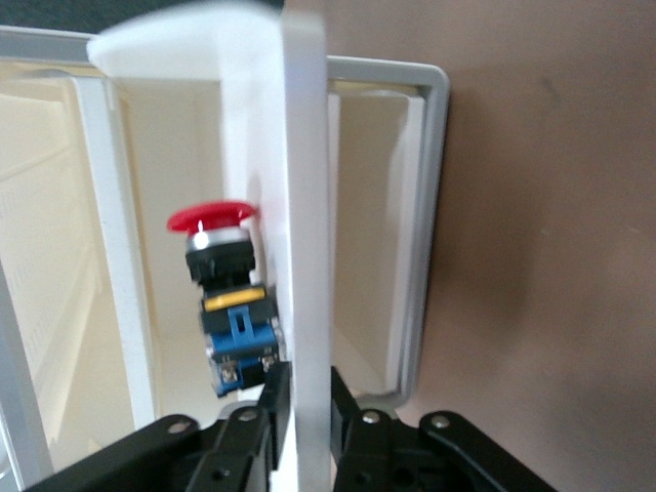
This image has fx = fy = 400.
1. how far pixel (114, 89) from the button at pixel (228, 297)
133mm
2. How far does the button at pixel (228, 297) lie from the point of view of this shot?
168mm
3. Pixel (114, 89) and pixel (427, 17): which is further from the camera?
Pixel (427, 17)
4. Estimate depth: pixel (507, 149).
241mm
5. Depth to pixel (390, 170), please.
314mm
